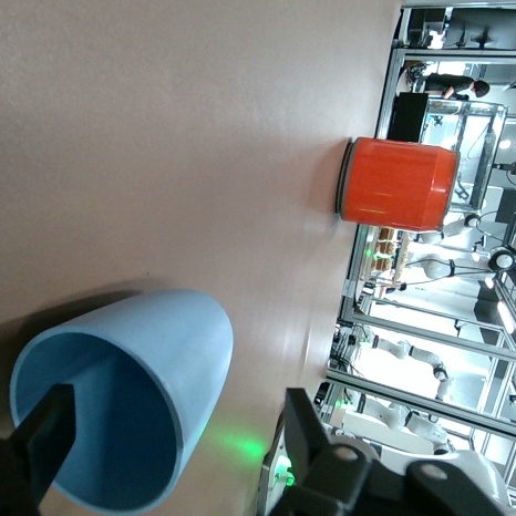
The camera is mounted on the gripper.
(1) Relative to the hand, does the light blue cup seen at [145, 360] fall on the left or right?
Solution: Confirmed: left.
